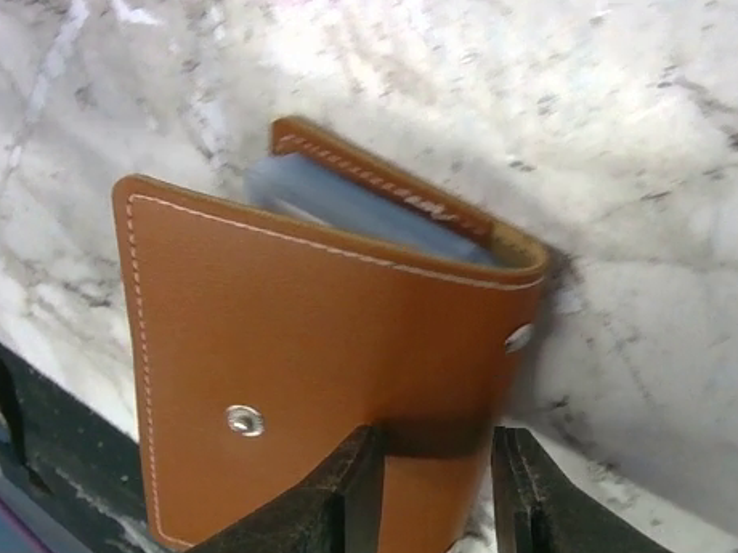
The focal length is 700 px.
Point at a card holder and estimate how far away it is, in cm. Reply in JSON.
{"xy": [300, 334], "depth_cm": 13.7}
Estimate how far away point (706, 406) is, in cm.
13.0
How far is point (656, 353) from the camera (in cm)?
13.1
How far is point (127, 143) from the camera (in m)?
0.195
